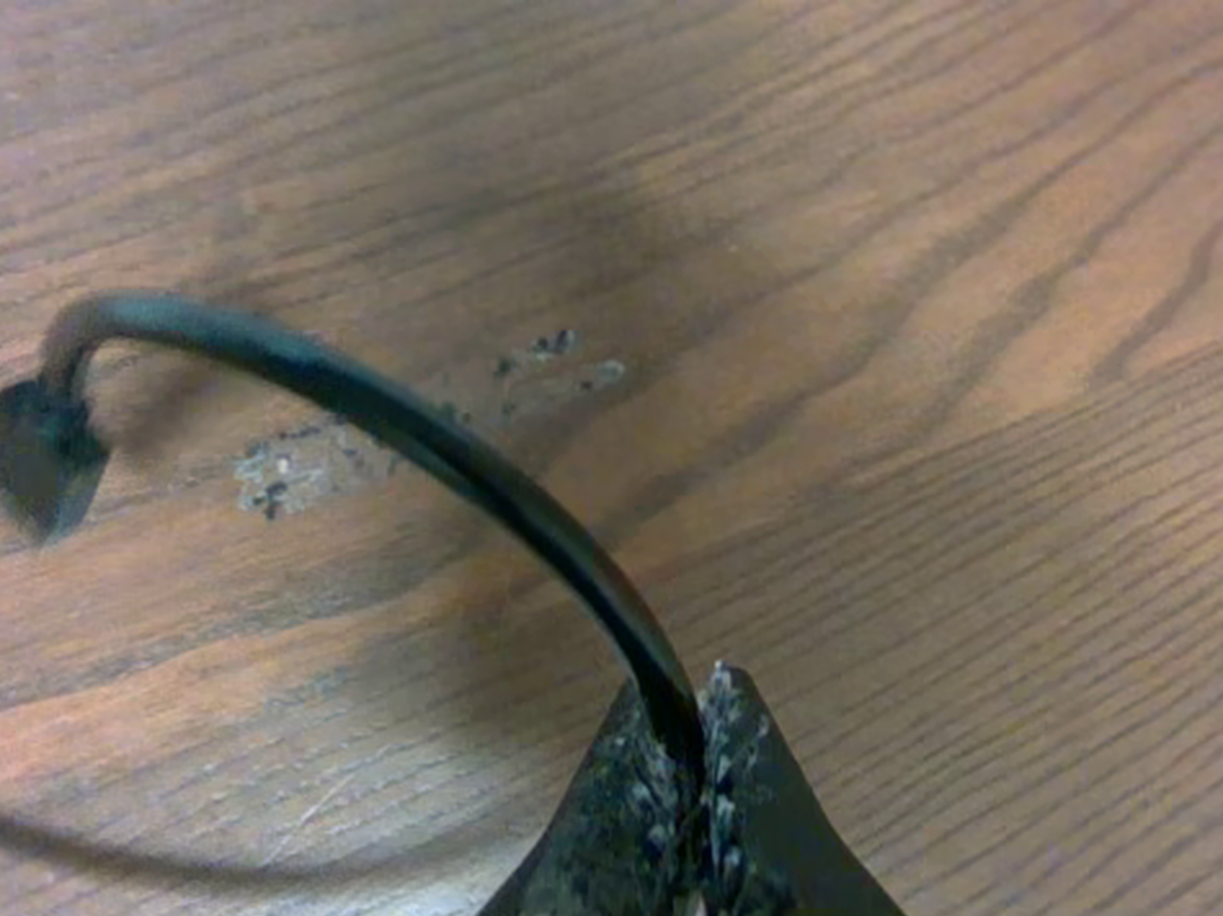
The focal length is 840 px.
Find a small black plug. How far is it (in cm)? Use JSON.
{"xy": [42, 450], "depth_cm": 16.2}
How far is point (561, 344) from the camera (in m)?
0.18
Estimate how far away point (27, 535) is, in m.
0.16
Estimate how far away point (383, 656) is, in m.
0.16
